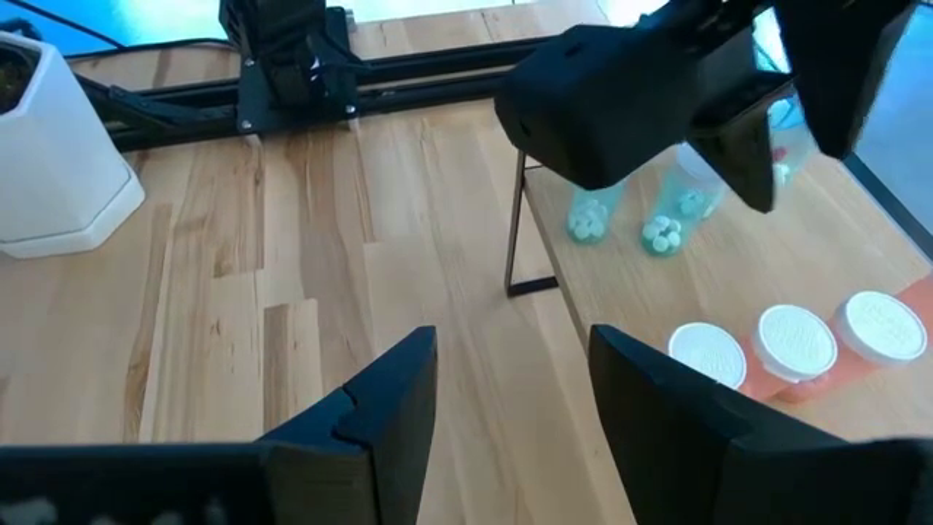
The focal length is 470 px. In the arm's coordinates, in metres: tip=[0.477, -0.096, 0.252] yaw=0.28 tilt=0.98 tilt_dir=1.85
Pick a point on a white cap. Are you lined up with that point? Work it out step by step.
White cap: pixel (704, 347)
Going straight down, the gripper lands at: (491, 511)
Offset right in the image: about 0.067 m
Offset up in the image: about 0.022 m
Image right, in the arm's axes = (cos(yaw), sin(yaw)) = (cos(0.28), sin(0.28)) = (0.961, 0.276)
Image up, in the arm's axes = (-sin(yaw), cos(yaw)) = (-0.276, 0.961)
Move = offset right * image right + offset up * image up = 0.067 * (0.961, 0.276) + 0.022 * (-0.276, 0.961) = (0.058, 0.040) m
Target = tip + move = (0.477, -0.096) + (0.058, 0.040) = (0.535, -0.056) m
Length of the move = sqrt(0.058^2 + 0.040^2) = 0.070 m
Lined up (within 0.02 m)? 0.070 >= 0.02, so no
